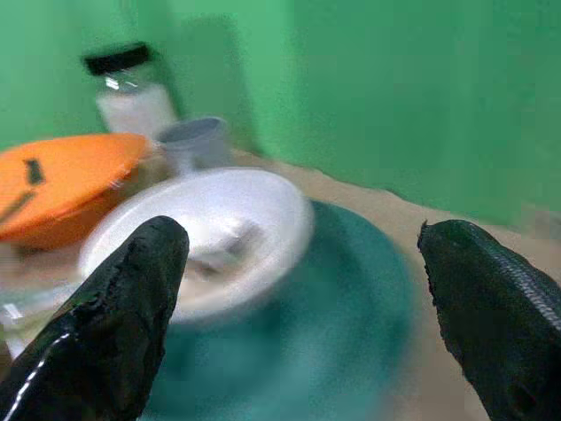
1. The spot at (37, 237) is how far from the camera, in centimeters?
About 33.1 cm from the camera.
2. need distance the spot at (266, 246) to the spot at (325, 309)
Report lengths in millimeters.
66 mm or so.
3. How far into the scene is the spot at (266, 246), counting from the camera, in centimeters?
Roughly 27.7 cm from the viewpoint.
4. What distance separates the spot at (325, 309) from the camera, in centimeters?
I'd say 24.3 cm.
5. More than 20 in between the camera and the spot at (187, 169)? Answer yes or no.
No.
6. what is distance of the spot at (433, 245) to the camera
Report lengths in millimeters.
91 mm.
